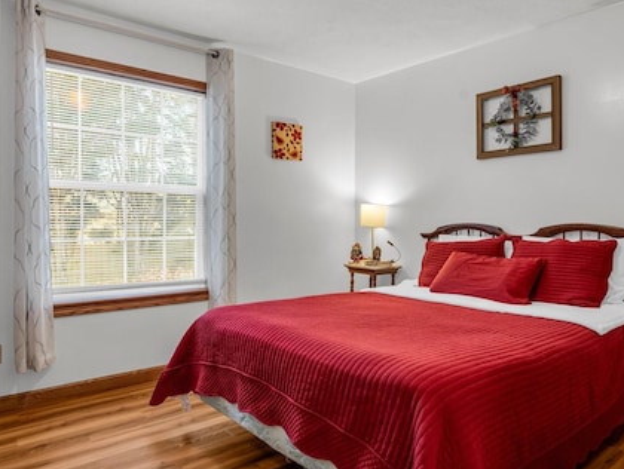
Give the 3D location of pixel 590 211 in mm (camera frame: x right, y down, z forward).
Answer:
(1775, -146, 3069)

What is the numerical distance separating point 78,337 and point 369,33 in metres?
2.87

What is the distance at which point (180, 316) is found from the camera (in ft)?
11.8

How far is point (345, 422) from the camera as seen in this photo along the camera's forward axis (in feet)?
5.51

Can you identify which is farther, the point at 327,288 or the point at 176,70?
the point at 327,288

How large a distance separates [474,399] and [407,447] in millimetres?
257

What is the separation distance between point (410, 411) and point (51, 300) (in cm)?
241

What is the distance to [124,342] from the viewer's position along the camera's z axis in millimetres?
3314

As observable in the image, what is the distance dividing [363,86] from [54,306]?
3233 millimetres

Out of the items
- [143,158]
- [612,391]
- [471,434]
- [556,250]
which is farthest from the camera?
[143,158]

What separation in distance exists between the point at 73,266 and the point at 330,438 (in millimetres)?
2263

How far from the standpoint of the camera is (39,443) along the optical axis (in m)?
2.47

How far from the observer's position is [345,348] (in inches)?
73.3

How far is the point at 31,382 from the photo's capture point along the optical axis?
9.68ft

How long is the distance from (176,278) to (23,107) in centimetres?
150

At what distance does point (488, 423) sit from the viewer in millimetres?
1520

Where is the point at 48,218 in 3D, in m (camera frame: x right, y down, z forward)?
(-1.58, -0.09, 2.94)

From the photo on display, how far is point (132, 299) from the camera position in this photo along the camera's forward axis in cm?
333

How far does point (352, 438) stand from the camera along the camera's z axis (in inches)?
65.0

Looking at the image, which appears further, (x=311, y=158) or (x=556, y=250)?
(x=311, y=158)

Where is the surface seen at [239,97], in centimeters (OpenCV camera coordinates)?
(-57, -110, 389)

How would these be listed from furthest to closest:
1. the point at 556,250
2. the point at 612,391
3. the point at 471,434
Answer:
the point at 556,250, the point at 612,391, the point at 471,434
